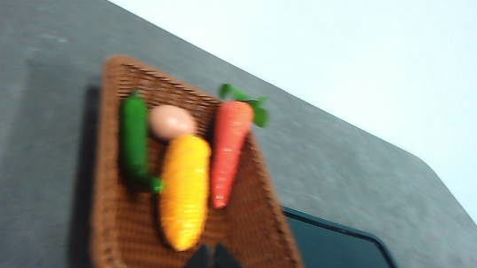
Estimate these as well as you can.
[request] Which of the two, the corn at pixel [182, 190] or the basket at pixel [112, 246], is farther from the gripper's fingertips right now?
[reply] The corn
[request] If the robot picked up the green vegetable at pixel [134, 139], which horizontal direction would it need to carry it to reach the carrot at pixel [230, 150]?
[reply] Right
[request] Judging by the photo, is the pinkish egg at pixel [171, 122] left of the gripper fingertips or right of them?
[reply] Left
